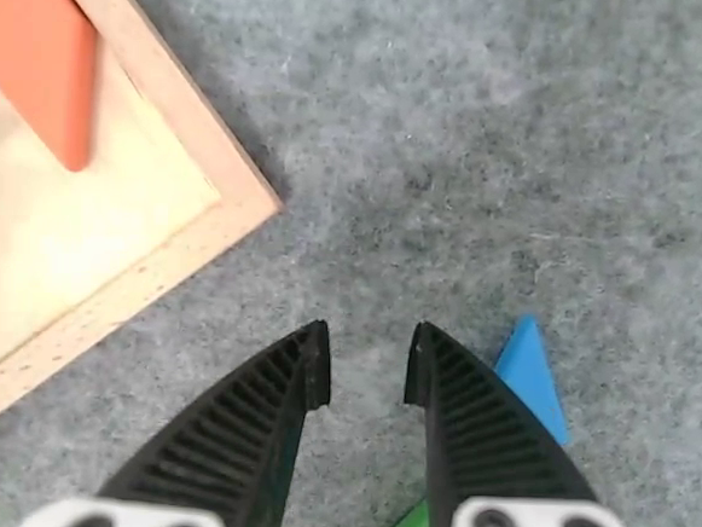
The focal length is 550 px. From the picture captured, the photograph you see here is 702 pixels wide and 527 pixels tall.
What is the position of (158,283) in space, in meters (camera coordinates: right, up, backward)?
(-0.048, -0.005, -0.138)

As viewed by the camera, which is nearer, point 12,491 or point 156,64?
point 156,64

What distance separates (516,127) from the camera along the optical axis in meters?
0.139

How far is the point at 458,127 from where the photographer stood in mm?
139

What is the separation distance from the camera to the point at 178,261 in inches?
5.39

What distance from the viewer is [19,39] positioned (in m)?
0.129

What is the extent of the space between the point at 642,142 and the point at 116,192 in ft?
0.444

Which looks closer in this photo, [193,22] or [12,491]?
[193,22]

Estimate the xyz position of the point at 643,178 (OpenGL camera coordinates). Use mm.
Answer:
(76, 22, -142)

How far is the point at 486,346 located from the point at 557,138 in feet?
0.189

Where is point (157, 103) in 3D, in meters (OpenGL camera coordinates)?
(-0.046, 0.038, -0.131)

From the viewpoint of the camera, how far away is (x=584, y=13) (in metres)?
0.135

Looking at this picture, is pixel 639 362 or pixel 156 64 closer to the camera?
pixel 156 64

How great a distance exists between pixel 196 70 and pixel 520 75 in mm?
81

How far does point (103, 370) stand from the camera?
0.491ft

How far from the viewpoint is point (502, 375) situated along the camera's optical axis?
0.143 m

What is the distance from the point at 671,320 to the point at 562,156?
54mm

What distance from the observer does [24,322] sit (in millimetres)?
146

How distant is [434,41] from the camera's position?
5.33 inches

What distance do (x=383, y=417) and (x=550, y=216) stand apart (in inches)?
2.76

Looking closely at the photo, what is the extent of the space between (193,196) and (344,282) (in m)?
0.045
